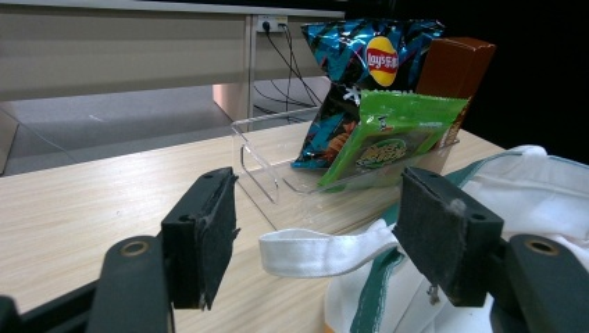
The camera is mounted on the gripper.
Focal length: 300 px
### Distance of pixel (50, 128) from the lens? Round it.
about 1.6 meters

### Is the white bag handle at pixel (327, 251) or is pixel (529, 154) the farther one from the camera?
pixel (529, 154)

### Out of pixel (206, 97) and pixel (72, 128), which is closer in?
pixel (72, 128)

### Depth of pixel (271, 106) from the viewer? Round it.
about 2.2 meters

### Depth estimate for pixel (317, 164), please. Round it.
about 0.4 meters

